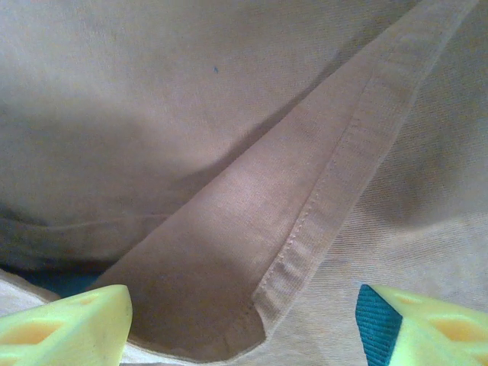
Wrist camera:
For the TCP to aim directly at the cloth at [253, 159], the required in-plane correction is 0.003 metres right and 0.030 metres up.
